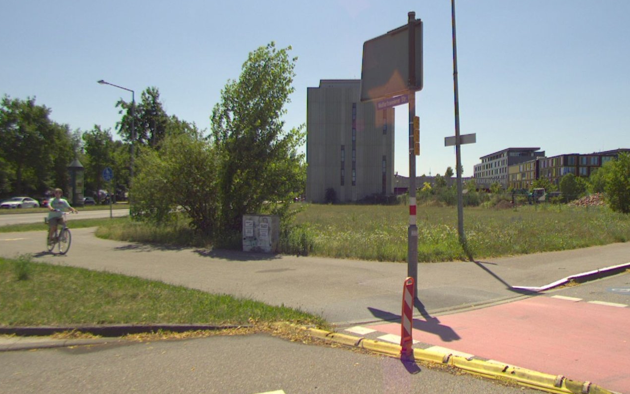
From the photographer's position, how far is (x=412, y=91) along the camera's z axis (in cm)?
782

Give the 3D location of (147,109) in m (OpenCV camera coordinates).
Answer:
(-14.03, -7.14, 42.68)

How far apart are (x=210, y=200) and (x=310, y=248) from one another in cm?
627

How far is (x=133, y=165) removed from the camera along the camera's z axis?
55.1 feet

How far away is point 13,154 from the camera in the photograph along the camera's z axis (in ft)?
204

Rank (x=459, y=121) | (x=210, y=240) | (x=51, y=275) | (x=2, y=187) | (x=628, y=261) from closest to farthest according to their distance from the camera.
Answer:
(x=51, y=275)
(x=628, y=261)
(x=459, y=121)
(x=210, y=240)
(x=2, y=187)

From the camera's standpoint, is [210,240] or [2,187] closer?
[210,240]

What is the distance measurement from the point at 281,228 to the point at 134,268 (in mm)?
4965

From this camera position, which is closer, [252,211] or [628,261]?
[628,261]

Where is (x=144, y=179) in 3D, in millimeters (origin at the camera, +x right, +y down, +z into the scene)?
(-6276, -639, 18796)

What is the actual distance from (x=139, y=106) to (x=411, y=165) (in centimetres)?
3951

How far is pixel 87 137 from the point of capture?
8321cm

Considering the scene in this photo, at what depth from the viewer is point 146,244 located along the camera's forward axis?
15.7 m

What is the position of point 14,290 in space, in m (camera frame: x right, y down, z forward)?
(-4.75, 1.44, 8.25)

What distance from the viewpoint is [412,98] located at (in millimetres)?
7875

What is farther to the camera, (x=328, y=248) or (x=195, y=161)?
(x=195, y=161)

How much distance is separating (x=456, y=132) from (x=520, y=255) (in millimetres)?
3554

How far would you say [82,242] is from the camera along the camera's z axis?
55.3 feet

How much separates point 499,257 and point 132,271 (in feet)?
28.0

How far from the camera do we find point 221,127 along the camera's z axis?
15.8 meters

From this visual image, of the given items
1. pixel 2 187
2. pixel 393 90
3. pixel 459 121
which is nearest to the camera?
pixel 393 90

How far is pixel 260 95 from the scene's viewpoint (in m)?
16.0

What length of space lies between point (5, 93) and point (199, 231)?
59099 millimetres
